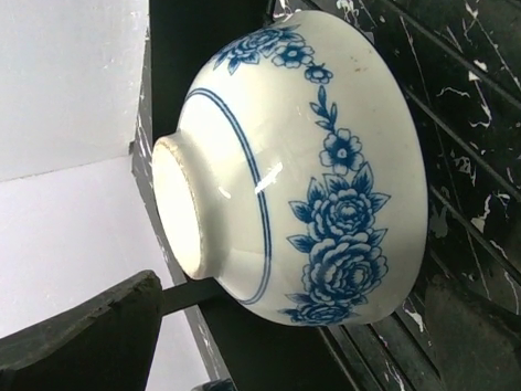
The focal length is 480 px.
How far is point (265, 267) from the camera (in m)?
0.132
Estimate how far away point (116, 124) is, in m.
0.566
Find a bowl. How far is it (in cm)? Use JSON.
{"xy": [290, 176], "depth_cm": 12.2}
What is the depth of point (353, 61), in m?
0.126
